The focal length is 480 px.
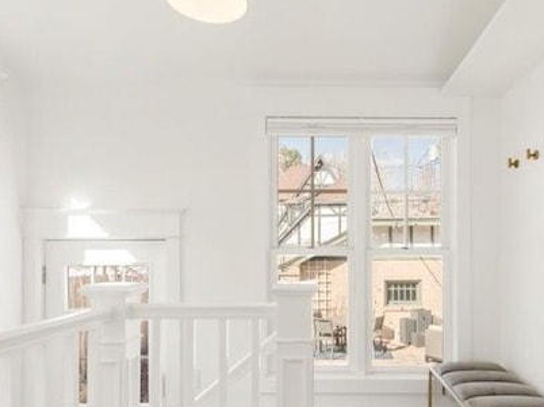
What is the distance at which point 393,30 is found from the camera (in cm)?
293

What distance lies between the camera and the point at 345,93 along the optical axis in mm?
3362

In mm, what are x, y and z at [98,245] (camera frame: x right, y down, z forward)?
(-1188, 301, 3447)

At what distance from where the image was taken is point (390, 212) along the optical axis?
339 cm

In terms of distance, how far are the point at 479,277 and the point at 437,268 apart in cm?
30

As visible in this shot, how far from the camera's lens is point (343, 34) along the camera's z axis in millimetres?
3007

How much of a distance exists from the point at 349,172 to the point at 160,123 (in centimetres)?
136

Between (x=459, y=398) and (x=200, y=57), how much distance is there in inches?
103

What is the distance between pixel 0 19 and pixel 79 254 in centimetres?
149

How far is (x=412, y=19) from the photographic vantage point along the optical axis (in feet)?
9.32

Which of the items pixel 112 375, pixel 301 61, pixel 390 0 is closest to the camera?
pixel 112 375

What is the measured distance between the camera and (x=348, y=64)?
3229 millimetres

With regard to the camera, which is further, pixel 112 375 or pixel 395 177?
pixel 395 177

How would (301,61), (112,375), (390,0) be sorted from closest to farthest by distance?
(112,375), (390,0), (301,61)

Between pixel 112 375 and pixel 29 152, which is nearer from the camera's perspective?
pixel 112 375

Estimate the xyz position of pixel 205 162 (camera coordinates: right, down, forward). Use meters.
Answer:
(-0.45, -0.27, 3.44)

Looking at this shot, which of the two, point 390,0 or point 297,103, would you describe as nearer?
point 390,0

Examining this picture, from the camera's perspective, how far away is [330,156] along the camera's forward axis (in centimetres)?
346

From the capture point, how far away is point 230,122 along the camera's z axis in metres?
3.45

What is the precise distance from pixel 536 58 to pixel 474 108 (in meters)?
0.65

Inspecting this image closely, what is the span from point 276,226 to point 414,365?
1.41 m

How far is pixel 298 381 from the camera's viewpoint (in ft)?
5.54

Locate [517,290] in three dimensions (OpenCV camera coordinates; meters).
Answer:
(1.56, 0.55, 2.87)
